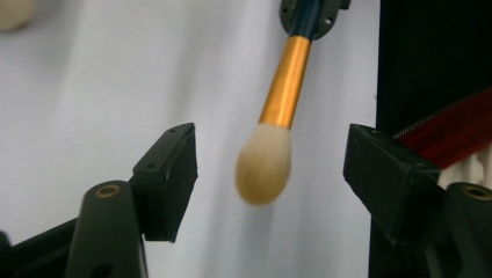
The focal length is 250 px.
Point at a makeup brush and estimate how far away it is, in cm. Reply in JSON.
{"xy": [263, 159], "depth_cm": 10.8}
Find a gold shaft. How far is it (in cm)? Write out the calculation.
Pixel: (281, 102)
Endpoints: (274, 78), (300, 84)
Span in pixels = √((300 − 274)² + (84 − 78)²) = 27 px
Actual span ≈ 1.2 cm
Depth = focal length × actual span / span in pixels = 250 × 1.2 / 27 = 11.1 cm
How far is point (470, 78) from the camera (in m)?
0.240
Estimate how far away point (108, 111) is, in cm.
19.3
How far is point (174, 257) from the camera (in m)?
0.192
